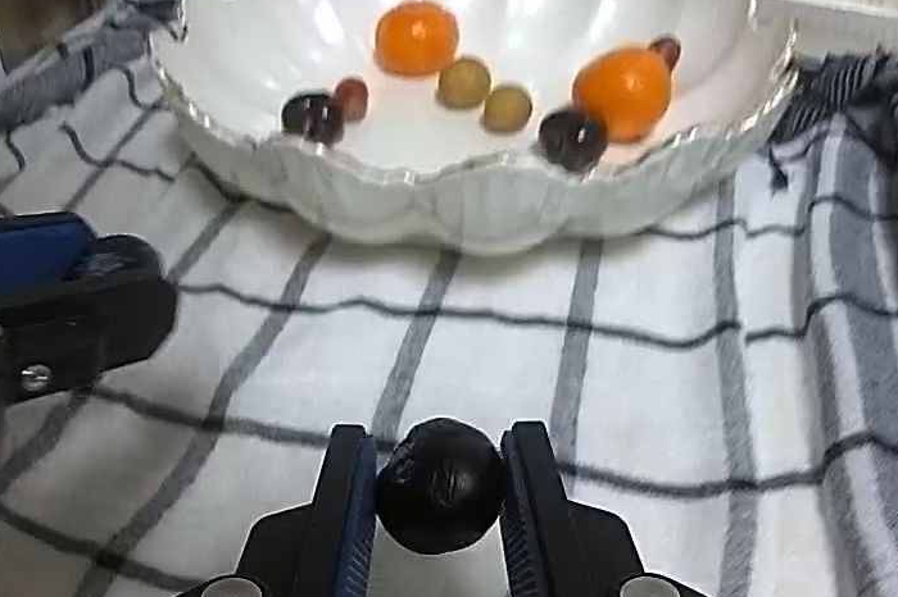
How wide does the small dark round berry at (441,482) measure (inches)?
It measures about 0.7 in.

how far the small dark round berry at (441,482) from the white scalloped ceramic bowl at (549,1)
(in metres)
About 0.372 m, straight-line.

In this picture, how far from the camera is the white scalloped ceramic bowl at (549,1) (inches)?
It's roughly 17.2 in from the lens.

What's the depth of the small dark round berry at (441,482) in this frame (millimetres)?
The small dark round berry at (441,482) sits about 113 mm away.

